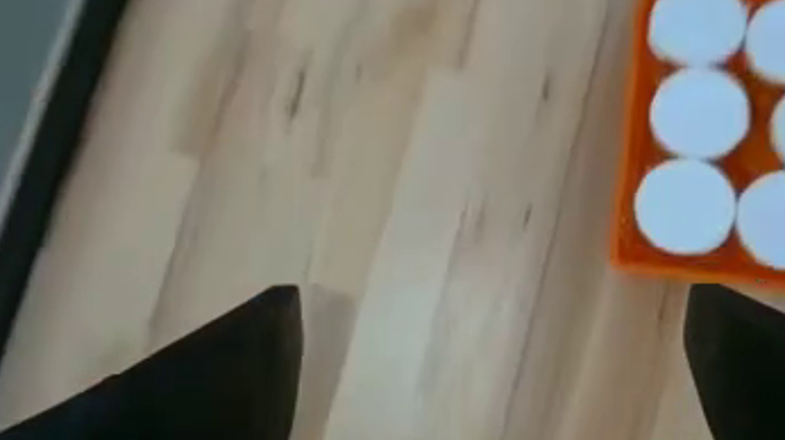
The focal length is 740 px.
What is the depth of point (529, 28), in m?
0.447
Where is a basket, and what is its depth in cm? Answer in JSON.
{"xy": [629, 241], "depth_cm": 35.9}
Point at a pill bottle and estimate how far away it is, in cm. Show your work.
Position in the image: (743, 128)
Opposite edges: (650, 113), (749, 113)
Apparent size = 749 − 650 = 99 px
True size ≈ 4.5 cm
Distance from the camera = focal length × true size ÷ apparent size = 740 × 4.5 ÷ 99 = 33.6 cm
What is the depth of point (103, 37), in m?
0.499
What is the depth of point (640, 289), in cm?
40.4
